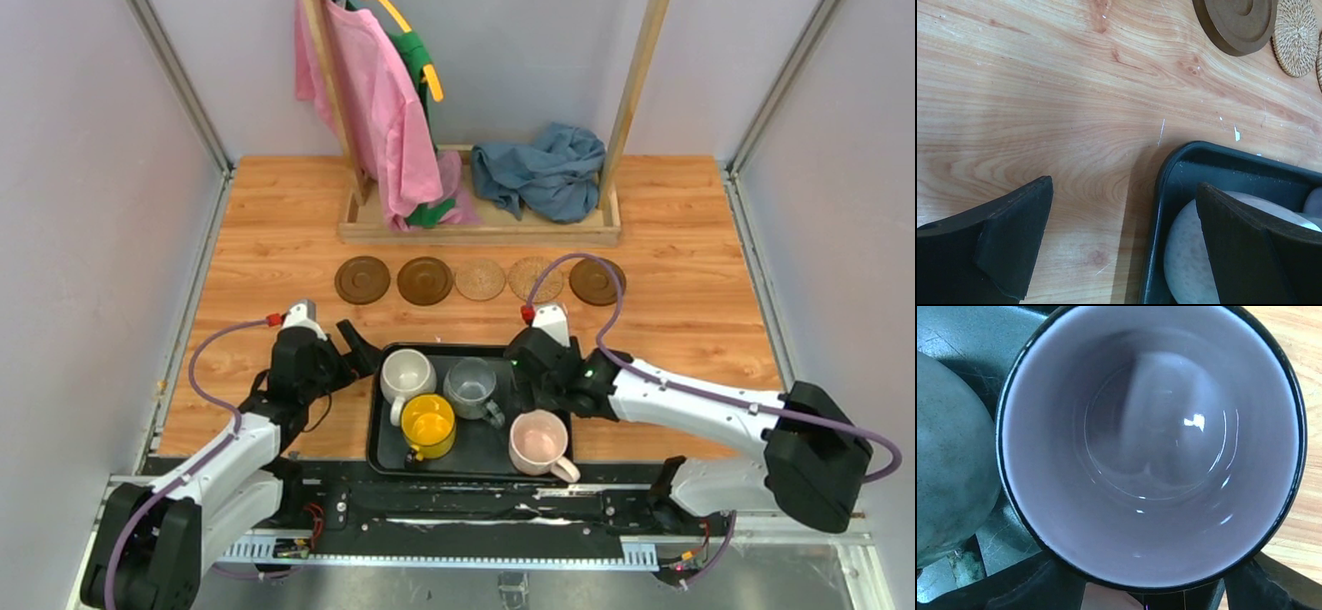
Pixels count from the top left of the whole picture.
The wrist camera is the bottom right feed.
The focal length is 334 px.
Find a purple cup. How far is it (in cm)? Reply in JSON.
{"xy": [1150, 436], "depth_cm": 14.4}
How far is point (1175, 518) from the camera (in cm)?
13.0
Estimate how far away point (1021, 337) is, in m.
0.162
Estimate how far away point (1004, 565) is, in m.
0.195
